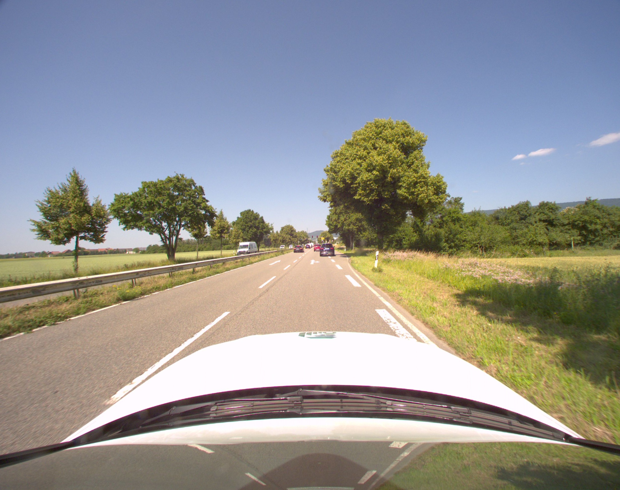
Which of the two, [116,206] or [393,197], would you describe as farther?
[116,206]

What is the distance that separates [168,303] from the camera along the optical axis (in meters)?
6.39

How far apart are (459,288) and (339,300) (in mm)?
3608

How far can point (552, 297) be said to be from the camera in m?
4.62

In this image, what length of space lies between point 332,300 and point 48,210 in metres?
27.4

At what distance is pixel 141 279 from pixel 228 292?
184 inches

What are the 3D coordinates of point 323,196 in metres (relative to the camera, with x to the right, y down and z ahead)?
(1.13, -5.57, 27.95)

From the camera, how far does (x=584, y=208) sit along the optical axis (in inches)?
1484

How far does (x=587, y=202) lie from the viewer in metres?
37.2

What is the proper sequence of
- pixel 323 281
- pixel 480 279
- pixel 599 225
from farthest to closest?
pixel 599 225, pixel 323 281, pixel 480 279

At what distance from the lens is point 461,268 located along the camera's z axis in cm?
812

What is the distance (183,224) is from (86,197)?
13.7 metres

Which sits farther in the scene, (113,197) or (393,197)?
(113,197)

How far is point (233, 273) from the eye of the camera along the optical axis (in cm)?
1333

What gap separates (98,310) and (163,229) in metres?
25.5

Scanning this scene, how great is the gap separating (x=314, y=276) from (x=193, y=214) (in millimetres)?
24113

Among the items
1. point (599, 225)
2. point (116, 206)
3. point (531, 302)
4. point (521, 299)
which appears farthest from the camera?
point (599, 225)

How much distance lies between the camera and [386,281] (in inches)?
348

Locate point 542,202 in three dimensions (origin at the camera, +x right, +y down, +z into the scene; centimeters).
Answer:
(3580, -636, 3644)

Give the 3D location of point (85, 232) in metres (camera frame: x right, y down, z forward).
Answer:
(-21.03, -1.02, 21.35)

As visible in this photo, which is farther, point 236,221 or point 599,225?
point 236,221

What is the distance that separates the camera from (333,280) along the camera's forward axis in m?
9.82

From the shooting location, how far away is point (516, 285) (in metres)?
5.34
